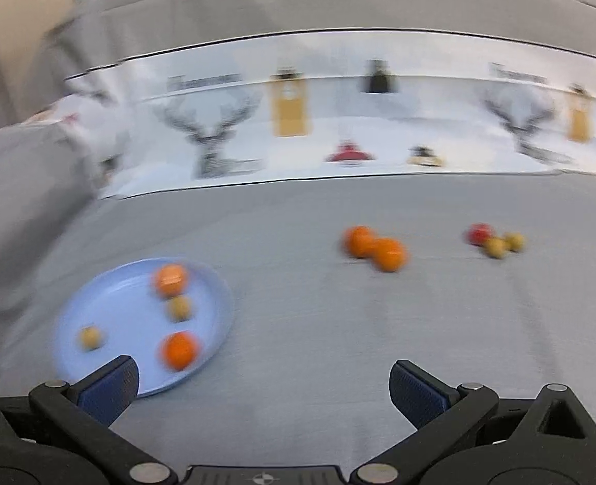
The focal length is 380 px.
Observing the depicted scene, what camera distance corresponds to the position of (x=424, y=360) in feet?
1.127

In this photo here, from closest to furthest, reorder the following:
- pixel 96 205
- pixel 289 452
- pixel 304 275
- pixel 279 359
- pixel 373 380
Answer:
pixel 289 452, pixel 373 380, pixel 279 359, pixel 304 275, pixel 96 205

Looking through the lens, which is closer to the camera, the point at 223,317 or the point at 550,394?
the point at 550,394

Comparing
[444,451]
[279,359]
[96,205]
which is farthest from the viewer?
[96,205]

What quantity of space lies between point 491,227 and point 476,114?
28.8 centimetres

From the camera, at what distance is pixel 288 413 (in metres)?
0.311

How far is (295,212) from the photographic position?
559mm

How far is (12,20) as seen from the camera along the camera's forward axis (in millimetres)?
738

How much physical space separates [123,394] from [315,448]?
225 mm

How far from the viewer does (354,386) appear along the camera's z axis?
328mm

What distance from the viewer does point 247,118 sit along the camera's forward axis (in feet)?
2.292

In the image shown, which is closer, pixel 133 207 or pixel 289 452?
pixel 289 452

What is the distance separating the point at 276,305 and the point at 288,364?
81 mm

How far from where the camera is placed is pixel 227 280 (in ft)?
1.492

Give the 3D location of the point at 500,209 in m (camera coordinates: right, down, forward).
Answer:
(0.307, -0.054, 0.530)

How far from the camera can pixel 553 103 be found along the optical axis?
24.67 inches

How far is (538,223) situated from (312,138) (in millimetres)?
417

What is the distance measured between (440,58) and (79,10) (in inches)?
28.42

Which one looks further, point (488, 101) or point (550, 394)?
point (488, 101)

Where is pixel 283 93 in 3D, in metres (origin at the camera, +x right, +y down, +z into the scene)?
(-0.023, -0.276, 0.679)

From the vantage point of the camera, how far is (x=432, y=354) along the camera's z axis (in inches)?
13.71

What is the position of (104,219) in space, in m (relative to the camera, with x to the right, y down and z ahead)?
(-0.323, -0.043, 0.590)

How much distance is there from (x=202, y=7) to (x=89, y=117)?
0.294m
